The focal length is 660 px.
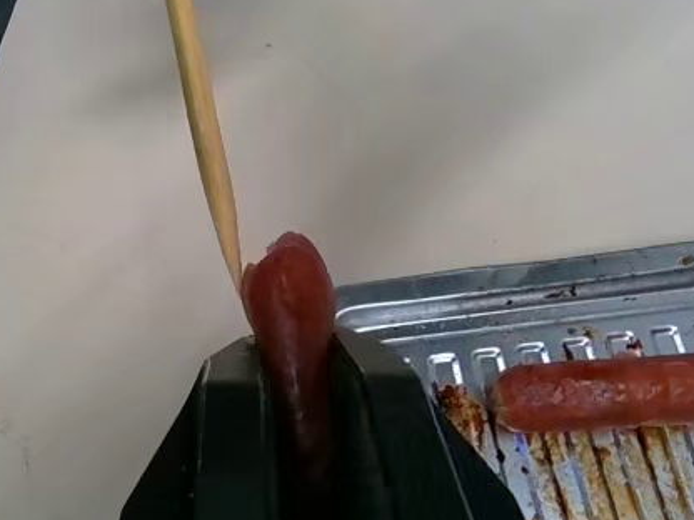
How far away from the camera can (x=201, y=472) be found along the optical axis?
62mm

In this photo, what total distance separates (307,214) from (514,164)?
7.0 centimetres

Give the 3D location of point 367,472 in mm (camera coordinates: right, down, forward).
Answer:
(2, 21, 66)

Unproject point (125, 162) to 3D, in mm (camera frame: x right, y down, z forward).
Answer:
(-71, -31, 206)

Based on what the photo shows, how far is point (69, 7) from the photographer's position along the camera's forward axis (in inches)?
9.22

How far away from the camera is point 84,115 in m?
0.214

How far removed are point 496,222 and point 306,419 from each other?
14.2cm

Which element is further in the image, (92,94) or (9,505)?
(92,94)

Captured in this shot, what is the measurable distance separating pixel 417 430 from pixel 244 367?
2.3cm

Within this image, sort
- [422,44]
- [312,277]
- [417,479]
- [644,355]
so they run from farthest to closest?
[422,44], [644,355], [312,277], [417,479]

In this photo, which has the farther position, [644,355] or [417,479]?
[644,355]

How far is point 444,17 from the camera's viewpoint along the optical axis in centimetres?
25.0

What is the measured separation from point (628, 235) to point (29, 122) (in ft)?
0.641

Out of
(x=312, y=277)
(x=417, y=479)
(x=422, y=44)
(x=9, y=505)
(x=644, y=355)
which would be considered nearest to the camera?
(x=417, y=479)

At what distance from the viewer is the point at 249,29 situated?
0.779 ft

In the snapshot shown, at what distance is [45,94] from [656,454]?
215 mm

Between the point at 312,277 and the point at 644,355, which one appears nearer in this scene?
the point at 312,277

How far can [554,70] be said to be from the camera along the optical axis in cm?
24.7

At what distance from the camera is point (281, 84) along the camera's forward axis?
0.227 m

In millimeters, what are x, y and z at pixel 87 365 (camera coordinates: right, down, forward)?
(-72, 29, 175)

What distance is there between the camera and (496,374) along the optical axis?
183mm

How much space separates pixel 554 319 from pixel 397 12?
0.417 feet

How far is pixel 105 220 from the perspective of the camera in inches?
7.73
